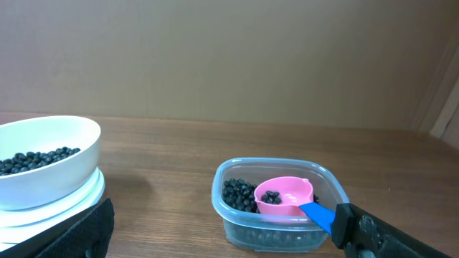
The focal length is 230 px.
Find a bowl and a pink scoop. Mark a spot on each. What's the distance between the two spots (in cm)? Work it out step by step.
Bowl: at (34, 187), depth ≈ 25.6 cm
Pink scoop: at (294, 187), depth ≈ 32.0 cm
Gap in the image plane ≈ 30.8 cm
Depth gap = 32.0 - 25.6 = 6.4 cm
Total distance = sqrt(gap in the image plane^2 + depth gap^2) = sqrt(30.8^2 + 6.4^2) = 31.5 cm
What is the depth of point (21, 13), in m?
0.539
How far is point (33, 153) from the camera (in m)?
0.361
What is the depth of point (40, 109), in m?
0.642
